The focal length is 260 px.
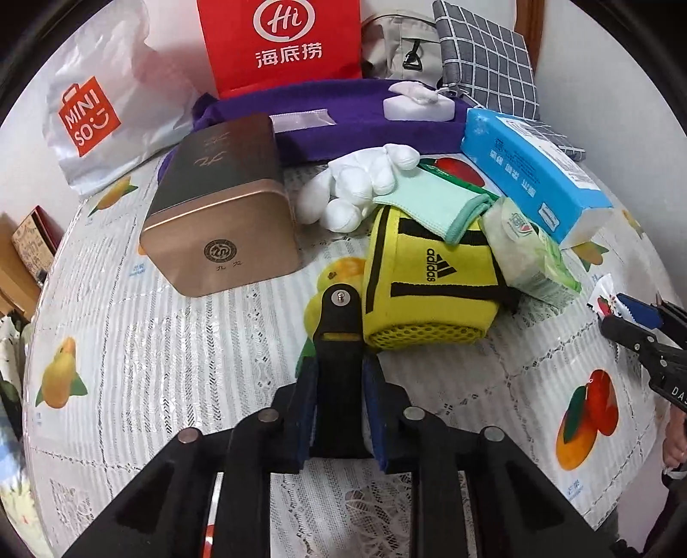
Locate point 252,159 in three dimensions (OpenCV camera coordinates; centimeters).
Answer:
(-4.6, -7.3, 12.0)

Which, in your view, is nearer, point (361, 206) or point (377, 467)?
point (377, 467)

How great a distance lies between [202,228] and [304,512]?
0.141 meters

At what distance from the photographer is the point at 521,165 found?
0.545 ft

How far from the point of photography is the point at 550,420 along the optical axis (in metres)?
0.103

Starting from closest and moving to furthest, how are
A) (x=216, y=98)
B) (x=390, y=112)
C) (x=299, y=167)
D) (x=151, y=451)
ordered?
1. (x=151, y=451)
2. (x=299, y=167)
3. (x=390, y=112)
4. (x=216, y=98)

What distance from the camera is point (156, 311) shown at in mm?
147

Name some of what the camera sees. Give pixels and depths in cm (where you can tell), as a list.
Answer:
- red paper bag (279, 43)
- bronze metal tin (223, 210): 10.8 cm
- mint green folded cloth (434, 204): 14.1 cm
- grey checked cushion (485, 56)
- green tissue pack (530, 253): 10.4 cm
- white plush toy (365, 189): 14.5 cm

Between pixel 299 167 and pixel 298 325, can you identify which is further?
pixel 299 167

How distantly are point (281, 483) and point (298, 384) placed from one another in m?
0.053

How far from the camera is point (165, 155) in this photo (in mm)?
268

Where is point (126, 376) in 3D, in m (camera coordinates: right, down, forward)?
(-0.136, 0.050, 0.123)

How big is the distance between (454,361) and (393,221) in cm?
8.6

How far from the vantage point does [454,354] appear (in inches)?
5.05

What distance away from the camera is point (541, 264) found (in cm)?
10.3

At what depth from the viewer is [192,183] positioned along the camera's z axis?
11.3 centimetres

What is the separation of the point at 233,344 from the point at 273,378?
0.031 m

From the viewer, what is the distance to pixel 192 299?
0.494ft
